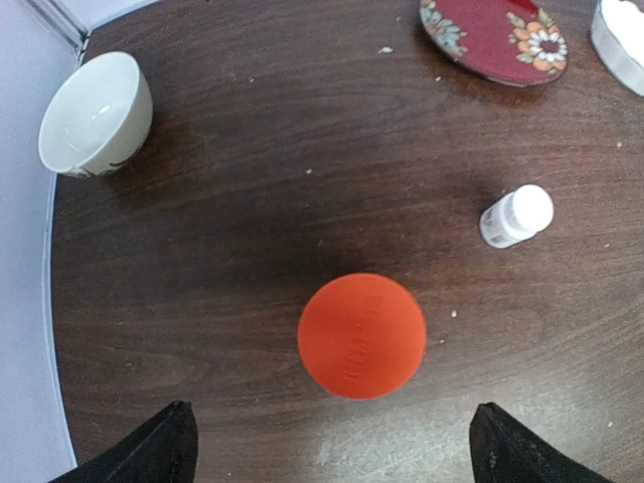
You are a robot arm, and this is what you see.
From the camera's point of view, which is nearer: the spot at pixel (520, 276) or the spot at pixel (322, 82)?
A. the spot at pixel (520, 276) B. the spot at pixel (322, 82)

A

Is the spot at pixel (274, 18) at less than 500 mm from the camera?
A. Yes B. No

A

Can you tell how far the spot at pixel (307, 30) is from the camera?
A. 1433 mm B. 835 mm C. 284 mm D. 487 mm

C

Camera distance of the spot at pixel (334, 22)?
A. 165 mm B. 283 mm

B

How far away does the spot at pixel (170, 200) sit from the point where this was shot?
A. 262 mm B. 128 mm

A

